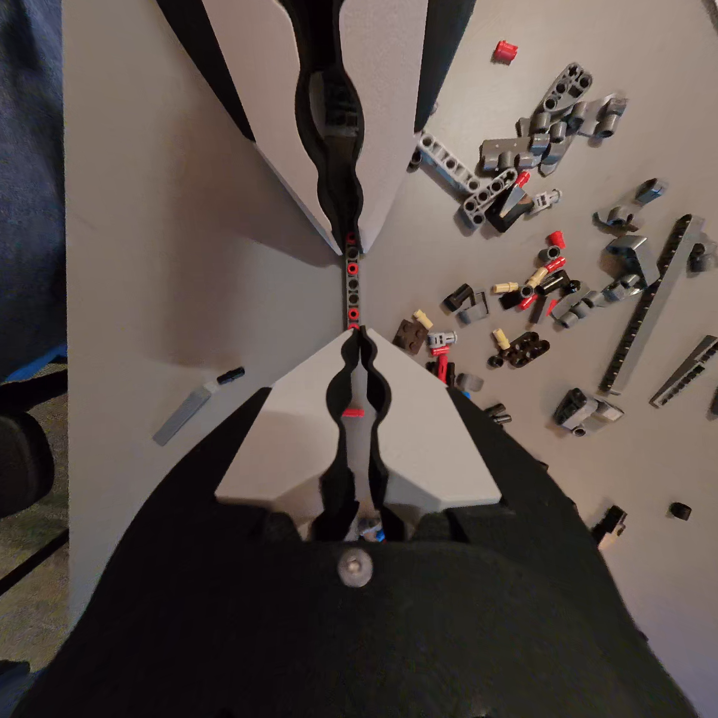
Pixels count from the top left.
> Is pixel (716, 620) further away from the camera than pixel (473, 267)?
Yes
> Looking at this photo, what's the depth of pixel (340, 524)? Report lengths in inches. Just the number.
7.9
> What's the z-distance of pixel (646, 425) from the camera? Report lengths in inches. Just the number.
7.4
> closest to cam between pixel (123, 195) and pixel (63, 600)?
pixel (123, 195)
> Depth estimate for pixel (249, 17), please. Report lengths in inches. Just the number.
3.4
> How far do you reckon pixel (123, 195) is from pixel (646, 425)? Report lengths in inches. Just the number.
13.2
